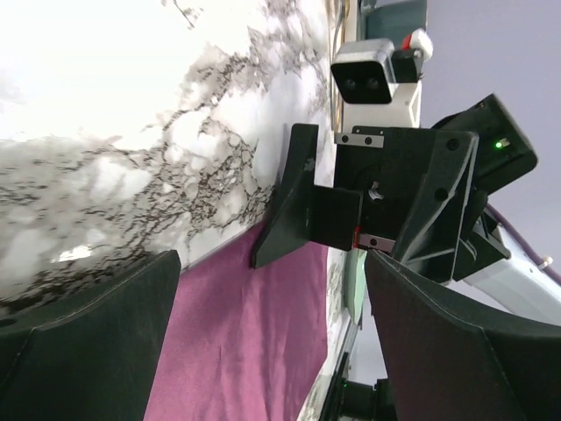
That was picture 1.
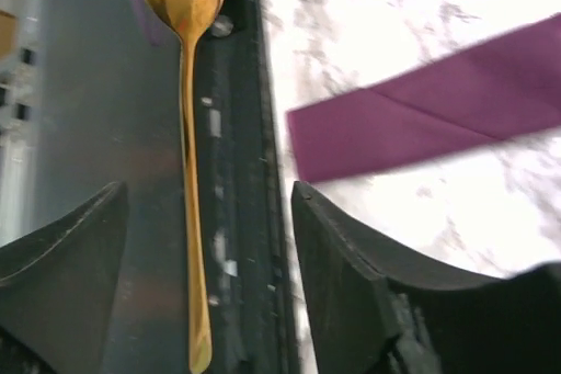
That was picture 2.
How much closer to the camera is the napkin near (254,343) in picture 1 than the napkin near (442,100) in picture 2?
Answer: 11.9 cm
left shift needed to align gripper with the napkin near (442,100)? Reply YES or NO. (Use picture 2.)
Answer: NO
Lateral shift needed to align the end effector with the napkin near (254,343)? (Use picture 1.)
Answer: Left: 1.5 cm
